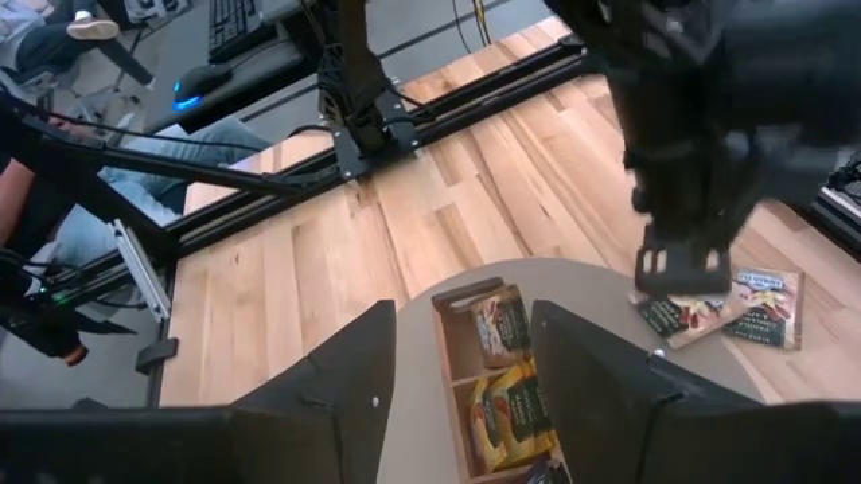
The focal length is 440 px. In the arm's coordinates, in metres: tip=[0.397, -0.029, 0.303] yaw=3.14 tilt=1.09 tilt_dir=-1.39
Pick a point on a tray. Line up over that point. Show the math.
Tray: at (463, 352)
Spot straight below the gripper: below the image
Gap right in the image ≈ -0.062 m
Gap up in the image ≈ 0.117 m
Image right, in the arm's axes = (cos(yaw), sin(yaw)) = (cos(3.14), sin(3.14)) = (-1.000, 0.002)
Image up, in the arm's axes = (-sin(yaw), cos(yaw)) = (-0.002, -1.000)
Move = gap right × image right + gap up × image up = -0.062 × (-1.000, 0.002) + 0.117 × (-0.002, -1.000) = (0.062, -0.117) m
Goal = tip + move = (0.397, -0.029) + (0.062, -0.117) = (0.459, -0.146) m
Distance to move = √(0.062² + (-0.117)²) = 0.132 m
Lined up before the move (within 0.02 m)? 0.132 ≥ 0.02, so no
